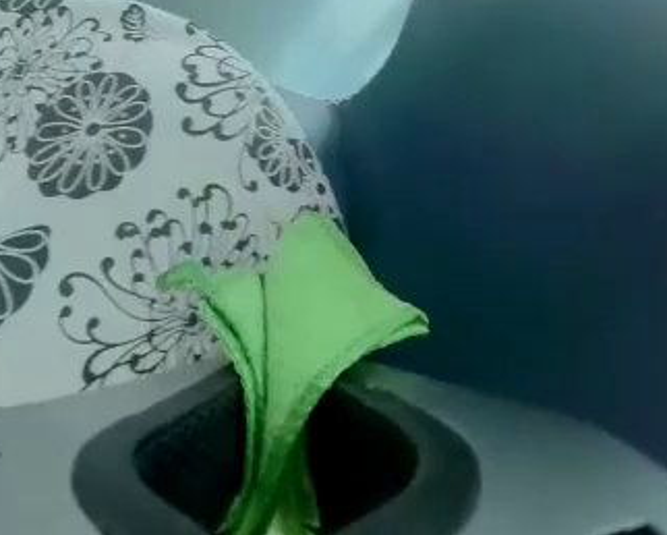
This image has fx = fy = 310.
How much deeper does the point at (181,50) sit in the image than the point at (98,299) (inches)?
Answer: 1.2
the point at (50,133) further than 2.5 inches from cam
(Y/N)
Answer: Y
Please report the distance between the lens and the point at (353,17). Report lengths in inches.
Answer: 45.4
Camera distance of the point at (183,98) (inches)?
Answer: 6.0
What's the range from the camera to the point at (48,146) (inches)?
Answer: 4.5
How far does the camera sit from the point at (135,19) (inches)?
Answer: 5.5
